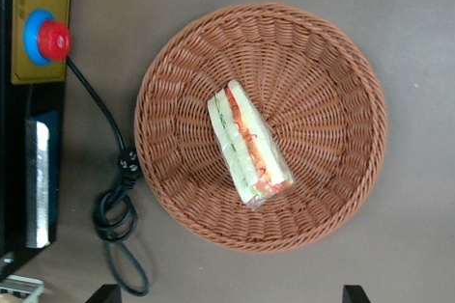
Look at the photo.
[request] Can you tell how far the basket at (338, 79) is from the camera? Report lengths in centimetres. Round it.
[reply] I'd estimate 45 cm.
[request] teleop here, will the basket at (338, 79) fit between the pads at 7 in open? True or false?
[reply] False.
